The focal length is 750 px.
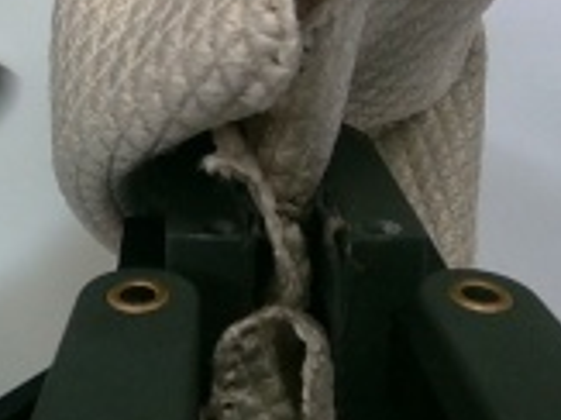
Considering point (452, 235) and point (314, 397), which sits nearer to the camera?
point (314, 397)

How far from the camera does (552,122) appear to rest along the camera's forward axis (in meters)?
0.24

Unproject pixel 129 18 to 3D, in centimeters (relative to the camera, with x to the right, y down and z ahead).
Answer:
(-1.7, -2.2, 8.2)

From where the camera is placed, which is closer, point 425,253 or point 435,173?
point 425,253

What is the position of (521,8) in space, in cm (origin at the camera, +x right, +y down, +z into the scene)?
(8.4, -7.1, 26.7)

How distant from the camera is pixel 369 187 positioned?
0.285ft

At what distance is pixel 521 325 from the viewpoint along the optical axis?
0.07m

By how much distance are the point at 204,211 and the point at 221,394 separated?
0.02 metres

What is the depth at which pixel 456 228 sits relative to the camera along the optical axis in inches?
5.12

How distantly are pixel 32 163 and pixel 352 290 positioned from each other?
0.07 m

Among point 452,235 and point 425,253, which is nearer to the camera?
point 425,253

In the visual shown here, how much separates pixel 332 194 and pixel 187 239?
18mm

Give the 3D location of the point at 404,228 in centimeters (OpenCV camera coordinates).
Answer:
(1.2, 0.2, 7.8)

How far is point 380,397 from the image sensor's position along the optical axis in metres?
0.08

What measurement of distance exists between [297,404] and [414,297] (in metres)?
0.02

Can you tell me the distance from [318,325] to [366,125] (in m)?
0.04

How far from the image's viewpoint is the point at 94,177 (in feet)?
0.29

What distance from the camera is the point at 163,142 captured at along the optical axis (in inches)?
3.30

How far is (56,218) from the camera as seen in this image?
0.10 meters

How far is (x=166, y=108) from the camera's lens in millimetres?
79
